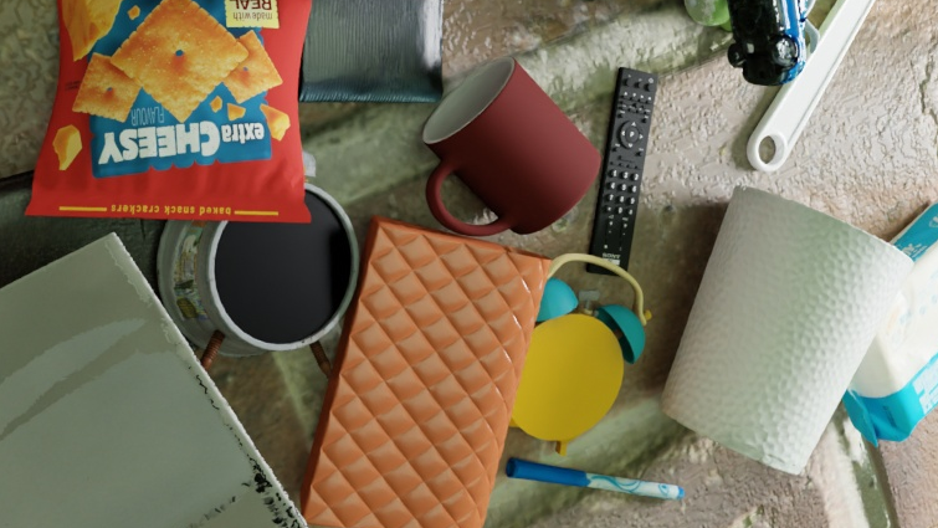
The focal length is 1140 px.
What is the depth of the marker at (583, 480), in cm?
77.5
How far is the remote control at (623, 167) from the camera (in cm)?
77.0
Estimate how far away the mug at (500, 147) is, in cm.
68.3
